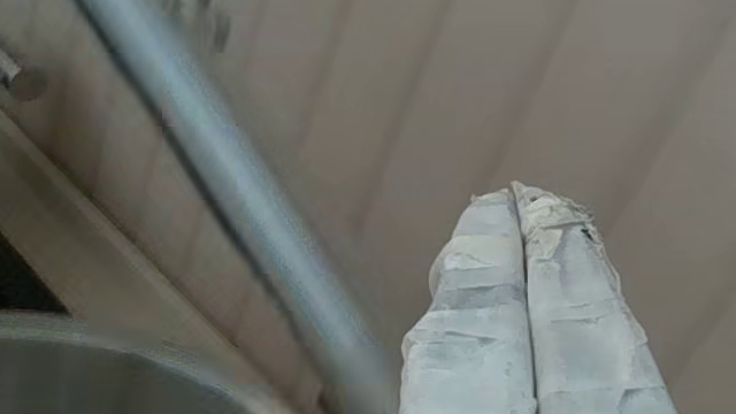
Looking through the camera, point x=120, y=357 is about 0.430 m away.
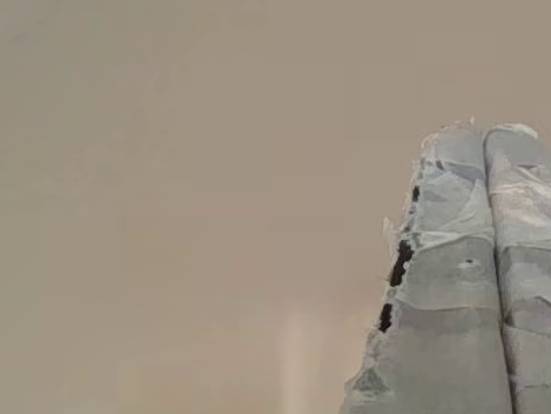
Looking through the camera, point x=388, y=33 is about 0.264 m away.
